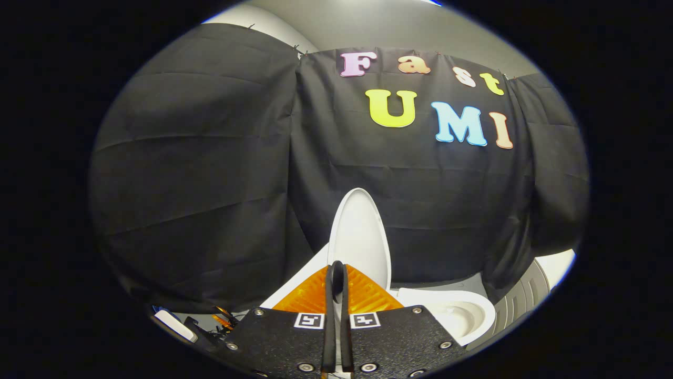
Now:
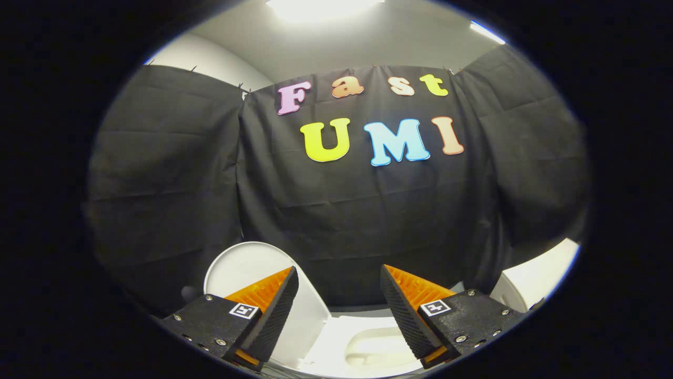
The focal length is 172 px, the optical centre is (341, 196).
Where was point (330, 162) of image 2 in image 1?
[394, 129]
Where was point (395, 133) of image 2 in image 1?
[459, 116]
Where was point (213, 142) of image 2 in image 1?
[269, 91]
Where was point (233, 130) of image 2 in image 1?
[290, 84]
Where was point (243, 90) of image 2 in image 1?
[298, 51]
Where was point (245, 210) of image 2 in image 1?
[294, 165]
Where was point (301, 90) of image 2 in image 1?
[366, 58]
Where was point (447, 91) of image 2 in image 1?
[502, 92]
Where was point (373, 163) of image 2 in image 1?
[437, 138]
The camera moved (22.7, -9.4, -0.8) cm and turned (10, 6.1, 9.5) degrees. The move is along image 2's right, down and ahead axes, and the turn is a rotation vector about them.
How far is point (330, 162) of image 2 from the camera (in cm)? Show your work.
In image 1: (394, 129)
Lens distortion: too large to triangulate
Estimated depth ≈ 104.8 cm
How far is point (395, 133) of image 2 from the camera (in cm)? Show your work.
In image 1: (459, 116)
Lens distortion: too large to triangulate
Estimated depth ≈ 97.8 cm
